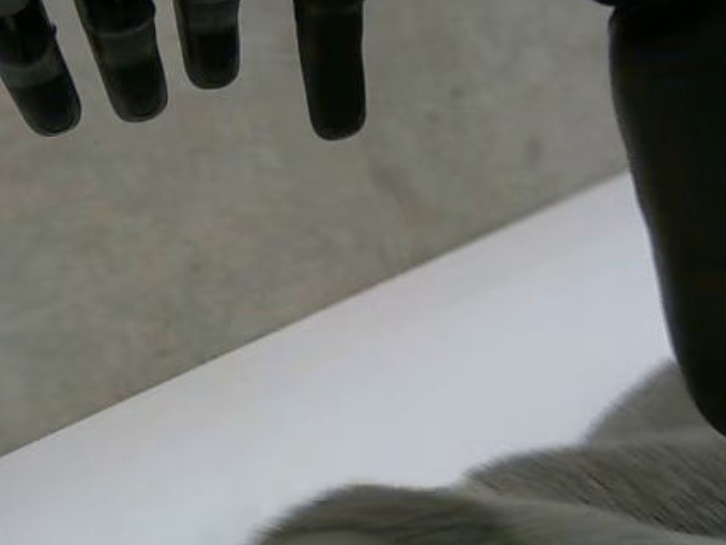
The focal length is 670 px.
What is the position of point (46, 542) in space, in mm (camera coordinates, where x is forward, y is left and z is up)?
(461, 227, -194)

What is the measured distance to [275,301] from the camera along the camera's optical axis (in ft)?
2.421

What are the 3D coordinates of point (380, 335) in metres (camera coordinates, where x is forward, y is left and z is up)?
(0.614, -0.015, -0.059)

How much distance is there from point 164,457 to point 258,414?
0.083m

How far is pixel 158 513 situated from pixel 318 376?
181 millimetres

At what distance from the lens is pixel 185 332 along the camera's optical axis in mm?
709

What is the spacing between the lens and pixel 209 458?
0.500m

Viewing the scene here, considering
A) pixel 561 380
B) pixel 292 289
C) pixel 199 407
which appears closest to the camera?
pixel 561 380

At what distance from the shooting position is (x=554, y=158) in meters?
0.828

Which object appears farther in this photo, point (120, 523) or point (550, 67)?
point (550, 67)

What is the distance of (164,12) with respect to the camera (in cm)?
65.5

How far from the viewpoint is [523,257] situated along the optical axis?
0.687 metres

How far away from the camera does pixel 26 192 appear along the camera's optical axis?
64.0 centimetres

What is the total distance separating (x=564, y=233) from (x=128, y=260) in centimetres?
45.2

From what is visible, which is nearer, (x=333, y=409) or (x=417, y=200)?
(x=333, y=409)

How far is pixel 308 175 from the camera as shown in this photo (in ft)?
2.398

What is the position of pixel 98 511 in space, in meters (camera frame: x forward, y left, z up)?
(0.479, 0.196, -0.177)

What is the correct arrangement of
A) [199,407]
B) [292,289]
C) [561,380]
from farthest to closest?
[292,289] → [199,407] → [561,380]

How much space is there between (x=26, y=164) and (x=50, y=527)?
0.343 m

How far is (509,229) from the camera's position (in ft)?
2.619

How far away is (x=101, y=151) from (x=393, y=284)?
33.3cm

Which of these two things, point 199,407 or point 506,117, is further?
point 506,117

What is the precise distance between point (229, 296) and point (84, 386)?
177 mm
